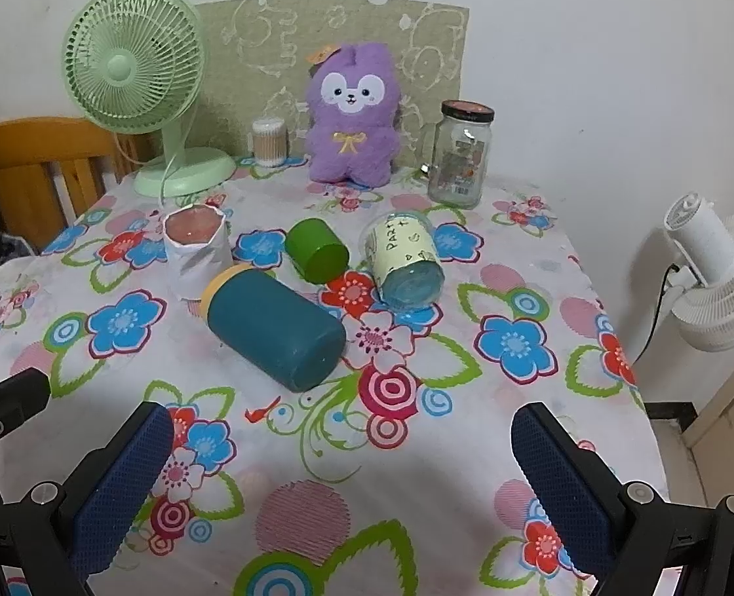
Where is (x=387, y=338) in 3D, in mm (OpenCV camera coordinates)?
(18, 35, 348)

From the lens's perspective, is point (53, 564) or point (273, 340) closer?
point (53, 564)

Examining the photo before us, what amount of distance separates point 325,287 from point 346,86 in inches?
12.39

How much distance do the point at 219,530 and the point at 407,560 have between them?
11.6 centimetres

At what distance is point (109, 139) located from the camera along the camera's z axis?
1.995 ft

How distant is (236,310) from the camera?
0.293 metres

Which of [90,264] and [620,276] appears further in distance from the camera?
[620,276]

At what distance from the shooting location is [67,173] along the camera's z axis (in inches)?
26.16

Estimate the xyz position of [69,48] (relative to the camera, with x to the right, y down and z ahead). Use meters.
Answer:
(-0.393, -0.335, 0.350)

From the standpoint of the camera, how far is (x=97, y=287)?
37.4 cm

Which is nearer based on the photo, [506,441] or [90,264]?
[506,441]

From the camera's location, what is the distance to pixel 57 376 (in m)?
0.278

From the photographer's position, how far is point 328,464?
0.254 m

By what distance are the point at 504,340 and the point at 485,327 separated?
0.022m

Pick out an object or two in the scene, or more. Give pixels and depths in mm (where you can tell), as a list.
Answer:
- small green cup (318, 250): 371 mm
- white fan (727, 276)
- printed paper cup (407, 263): 334 mm

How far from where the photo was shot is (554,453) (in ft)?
0.273

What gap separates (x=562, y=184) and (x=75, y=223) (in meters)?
0.810

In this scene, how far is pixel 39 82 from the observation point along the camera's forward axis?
1.798 ft
